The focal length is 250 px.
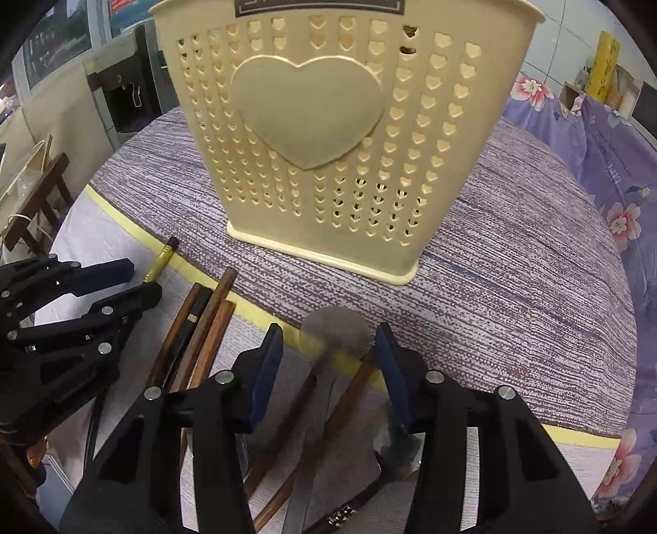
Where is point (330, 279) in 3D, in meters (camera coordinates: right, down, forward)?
(0.001, 0.009, 0.152)

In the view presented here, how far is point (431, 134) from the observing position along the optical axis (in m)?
0.070

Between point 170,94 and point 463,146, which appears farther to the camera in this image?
point 170,94

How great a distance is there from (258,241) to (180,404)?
0.376ft

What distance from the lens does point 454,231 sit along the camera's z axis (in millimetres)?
177

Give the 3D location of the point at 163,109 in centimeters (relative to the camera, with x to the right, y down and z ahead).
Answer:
(-56.1, -52.6, 59.4)

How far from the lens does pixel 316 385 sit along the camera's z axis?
117 millimetres

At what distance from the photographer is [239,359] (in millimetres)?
87

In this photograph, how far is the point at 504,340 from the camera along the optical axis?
12.9 cm

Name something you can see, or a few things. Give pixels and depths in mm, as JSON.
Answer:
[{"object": "metal spoon", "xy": [334, 333], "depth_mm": 133}]

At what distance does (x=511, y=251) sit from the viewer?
0.168 metres

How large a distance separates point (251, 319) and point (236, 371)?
56mm

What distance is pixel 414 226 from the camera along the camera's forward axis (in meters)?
0.110

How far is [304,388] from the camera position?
0.116 metres

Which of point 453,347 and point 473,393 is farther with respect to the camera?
point 453,347

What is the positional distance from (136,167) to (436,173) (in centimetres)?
31.8

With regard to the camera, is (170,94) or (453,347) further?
(170,94)

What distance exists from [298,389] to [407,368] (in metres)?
0.060
